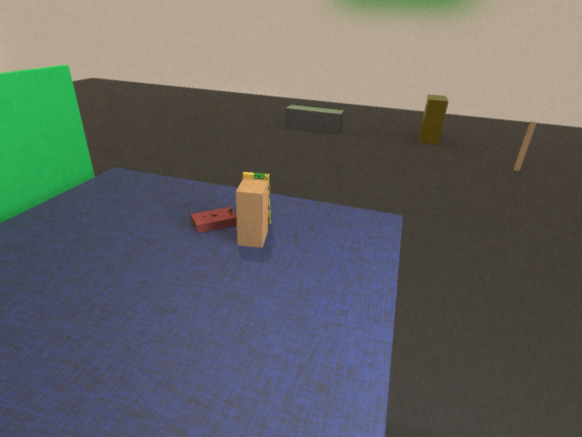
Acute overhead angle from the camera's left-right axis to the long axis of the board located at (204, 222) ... 27°
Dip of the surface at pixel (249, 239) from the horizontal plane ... 90°
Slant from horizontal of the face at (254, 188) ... 0°
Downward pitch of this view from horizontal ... 29°
